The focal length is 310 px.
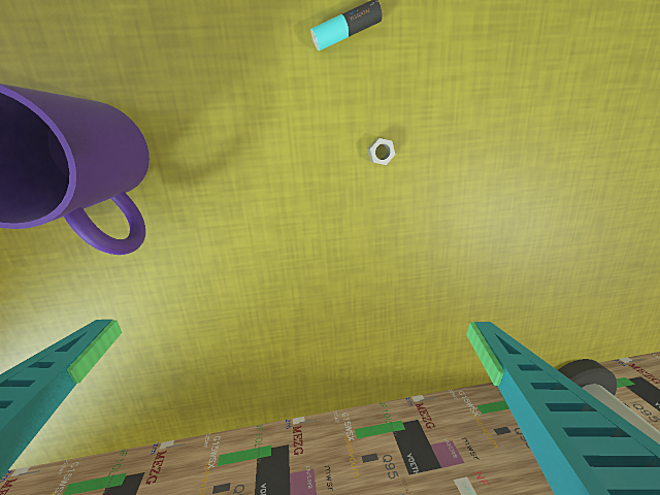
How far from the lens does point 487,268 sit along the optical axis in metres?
0.32

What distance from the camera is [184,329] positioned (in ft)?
0.95

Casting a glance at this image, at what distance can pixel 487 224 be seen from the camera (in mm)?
301

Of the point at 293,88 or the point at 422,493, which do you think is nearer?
the point at 293,88

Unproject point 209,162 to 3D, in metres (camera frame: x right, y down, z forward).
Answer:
(-0.095, -0.067, 0.243)

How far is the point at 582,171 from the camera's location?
29.7 cm

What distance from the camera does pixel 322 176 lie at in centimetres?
26.0

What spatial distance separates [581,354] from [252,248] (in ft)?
1.39

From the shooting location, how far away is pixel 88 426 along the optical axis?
0.31 meters

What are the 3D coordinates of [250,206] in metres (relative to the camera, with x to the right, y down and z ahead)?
(-0.068, -0.034, 0.260)

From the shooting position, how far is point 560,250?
325mm

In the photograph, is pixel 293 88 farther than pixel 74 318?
No

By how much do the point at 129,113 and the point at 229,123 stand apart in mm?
70

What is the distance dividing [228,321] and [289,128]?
7.25 inches

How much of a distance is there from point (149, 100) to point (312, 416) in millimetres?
493

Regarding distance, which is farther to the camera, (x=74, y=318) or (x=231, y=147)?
(x=74, y=318)

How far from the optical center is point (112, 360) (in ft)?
0.95
